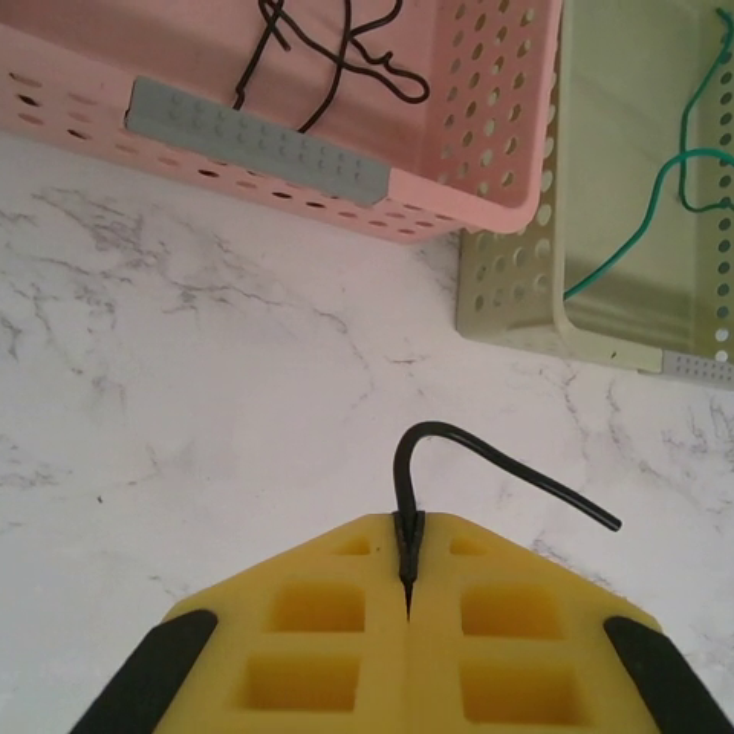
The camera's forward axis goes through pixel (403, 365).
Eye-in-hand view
position of the grey strip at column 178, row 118 wrt camera, x right, y down, z forward, units cm?
-6.3, -6.9, 16.5

